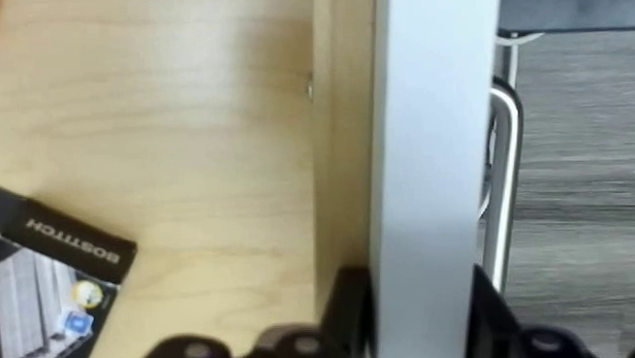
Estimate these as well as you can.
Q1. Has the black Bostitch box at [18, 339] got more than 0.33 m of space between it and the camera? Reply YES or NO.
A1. NO.

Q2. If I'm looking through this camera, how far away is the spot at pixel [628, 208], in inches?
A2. It's roughly 39.1 in from the lens.

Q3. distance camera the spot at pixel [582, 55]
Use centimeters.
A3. About 92.3 cm from the camera.

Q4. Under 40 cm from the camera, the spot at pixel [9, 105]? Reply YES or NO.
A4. YES.

